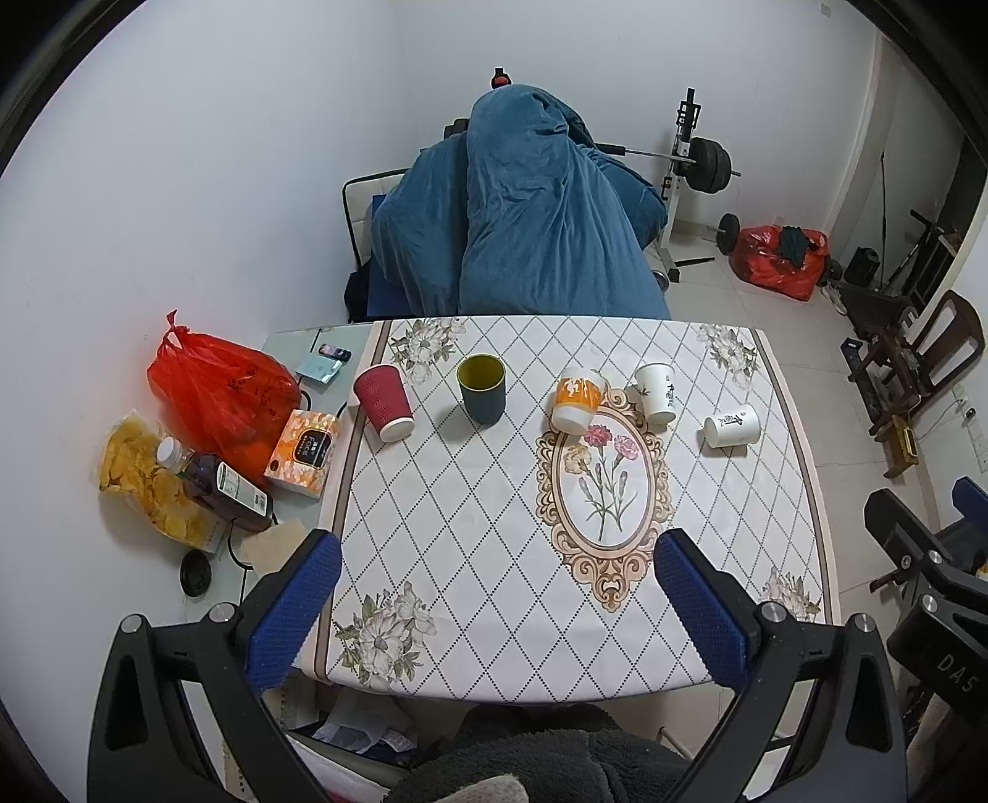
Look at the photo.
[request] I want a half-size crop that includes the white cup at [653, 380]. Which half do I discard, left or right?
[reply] left
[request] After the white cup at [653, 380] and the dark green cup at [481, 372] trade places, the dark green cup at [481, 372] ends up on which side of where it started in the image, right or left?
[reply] right
